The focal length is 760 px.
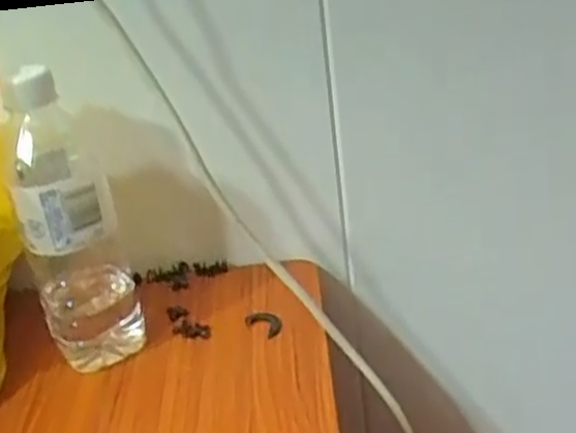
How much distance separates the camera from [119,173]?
0.637 meters

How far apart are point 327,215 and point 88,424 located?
27.1cm

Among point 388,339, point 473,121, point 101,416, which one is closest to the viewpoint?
point 473,121

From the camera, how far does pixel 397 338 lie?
0.707 meters

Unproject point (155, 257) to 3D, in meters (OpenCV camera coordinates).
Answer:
(-0.117, 0.036, 0.679)

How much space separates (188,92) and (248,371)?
0.232 m

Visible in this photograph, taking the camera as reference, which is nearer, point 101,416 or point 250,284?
point 101,416

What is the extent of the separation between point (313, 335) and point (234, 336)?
2.39 inches

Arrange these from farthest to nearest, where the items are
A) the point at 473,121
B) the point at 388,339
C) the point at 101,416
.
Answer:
the point at 388,339 > the point at 101,416 > the point at 473,121

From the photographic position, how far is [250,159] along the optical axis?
0.640 meters

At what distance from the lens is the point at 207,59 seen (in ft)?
1.954

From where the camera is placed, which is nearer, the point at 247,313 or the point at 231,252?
the point at 247,313

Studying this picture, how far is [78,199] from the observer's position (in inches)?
19.34

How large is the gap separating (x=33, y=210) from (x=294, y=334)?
0.668ft

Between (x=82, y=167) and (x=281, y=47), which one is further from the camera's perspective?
(x=281, y=47)

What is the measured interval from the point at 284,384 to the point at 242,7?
31.8 cm

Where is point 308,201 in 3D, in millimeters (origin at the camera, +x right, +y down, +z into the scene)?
(18, -13, 665)

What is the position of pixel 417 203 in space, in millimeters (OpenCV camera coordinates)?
(77, -8, 452)

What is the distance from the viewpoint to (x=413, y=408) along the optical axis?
0.776 m

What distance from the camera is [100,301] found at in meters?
0.589

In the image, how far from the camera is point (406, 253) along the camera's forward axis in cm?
52.6

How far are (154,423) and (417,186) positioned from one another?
23.5cm

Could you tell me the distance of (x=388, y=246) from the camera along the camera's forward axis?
0.537 m
